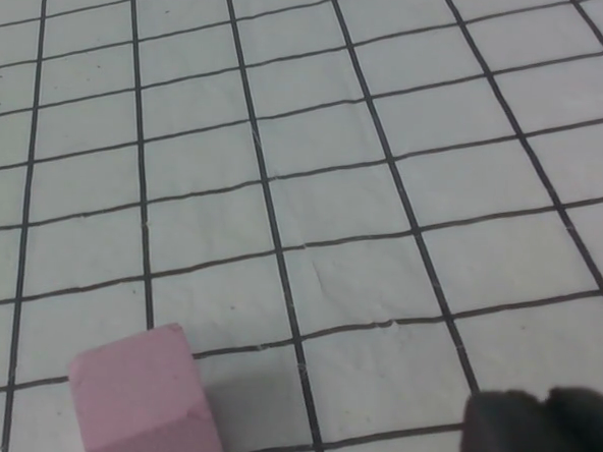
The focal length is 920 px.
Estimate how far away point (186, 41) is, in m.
0.43
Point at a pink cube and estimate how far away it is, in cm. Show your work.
Position in the image: (148, 428)
Edges: (82, 441), (206, 400)
Size in pixels = √((206 - 82)² + (441 - 400)²) = 131 px
True size ≈ 3.4 cm
Distance = focal length · true size / size in pixels = 920 · 3.4 / 131 = 23.9 cm
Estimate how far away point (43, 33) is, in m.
0.47
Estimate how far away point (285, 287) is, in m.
0.31
